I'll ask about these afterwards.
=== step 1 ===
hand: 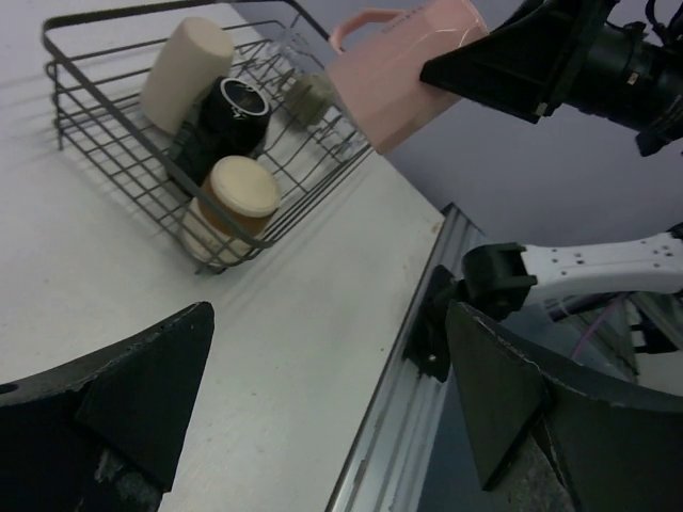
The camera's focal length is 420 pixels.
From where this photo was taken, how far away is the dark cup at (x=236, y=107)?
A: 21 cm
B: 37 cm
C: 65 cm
B
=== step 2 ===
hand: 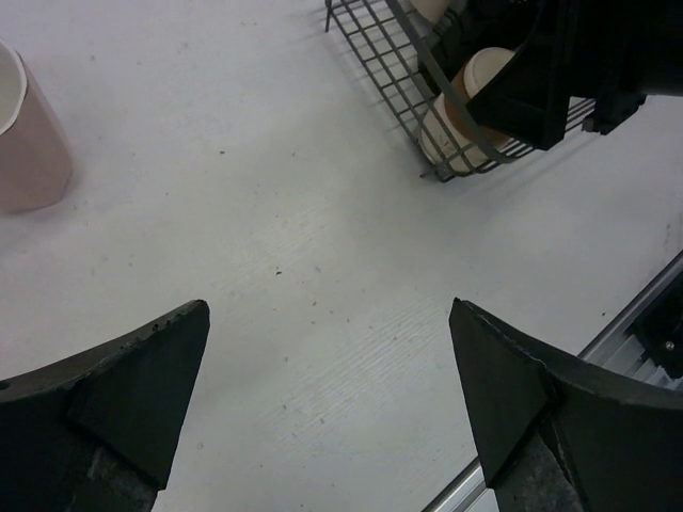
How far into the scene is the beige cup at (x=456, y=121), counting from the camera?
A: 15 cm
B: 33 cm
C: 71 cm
B
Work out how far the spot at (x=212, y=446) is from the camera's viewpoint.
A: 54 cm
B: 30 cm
B
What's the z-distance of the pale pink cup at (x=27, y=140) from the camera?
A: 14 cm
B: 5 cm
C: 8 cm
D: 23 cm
D
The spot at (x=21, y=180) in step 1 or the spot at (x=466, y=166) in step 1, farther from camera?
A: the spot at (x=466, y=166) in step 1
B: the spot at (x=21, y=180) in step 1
A
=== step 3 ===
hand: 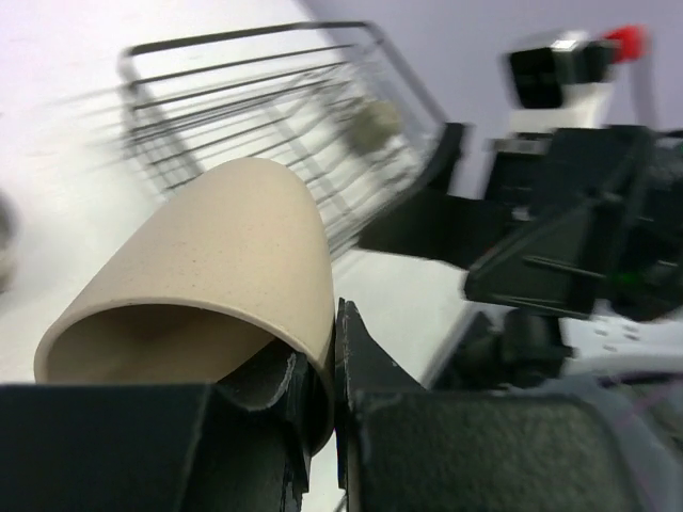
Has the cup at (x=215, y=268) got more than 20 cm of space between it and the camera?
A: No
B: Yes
A
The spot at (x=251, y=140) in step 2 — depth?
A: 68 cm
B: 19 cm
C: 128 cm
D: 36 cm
D
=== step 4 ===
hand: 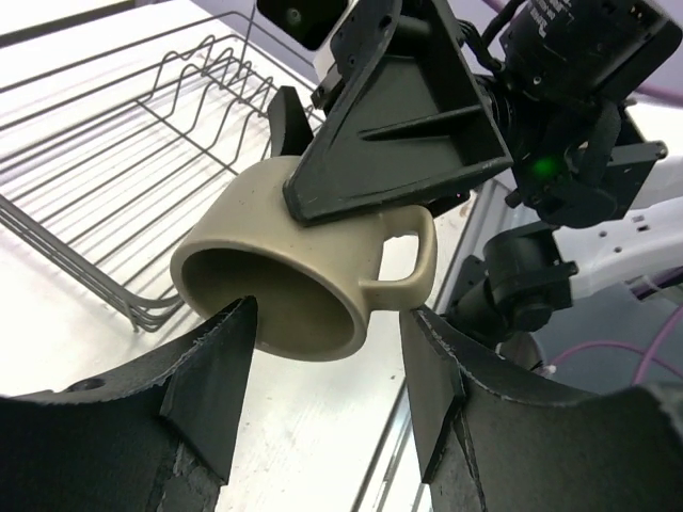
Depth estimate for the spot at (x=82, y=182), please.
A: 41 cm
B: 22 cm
A
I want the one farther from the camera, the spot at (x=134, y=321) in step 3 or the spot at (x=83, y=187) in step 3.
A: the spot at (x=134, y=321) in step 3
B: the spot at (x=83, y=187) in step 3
B
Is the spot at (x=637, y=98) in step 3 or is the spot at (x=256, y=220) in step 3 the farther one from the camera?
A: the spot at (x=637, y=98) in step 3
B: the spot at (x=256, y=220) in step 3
A
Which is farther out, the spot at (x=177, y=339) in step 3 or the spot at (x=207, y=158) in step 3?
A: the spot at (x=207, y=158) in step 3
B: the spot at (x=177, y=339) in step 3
A
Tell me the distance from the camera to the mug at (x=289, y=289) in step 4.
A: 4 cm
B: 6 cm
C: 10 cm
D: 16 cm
D
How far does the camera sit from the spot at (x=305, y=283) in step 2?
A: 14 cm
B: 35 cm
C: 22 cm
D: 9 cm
B
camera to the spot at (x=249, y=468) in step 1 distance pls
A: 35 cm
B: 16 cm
A
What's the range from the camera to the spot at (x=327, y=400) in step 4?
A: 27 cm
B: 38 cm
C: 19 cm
B
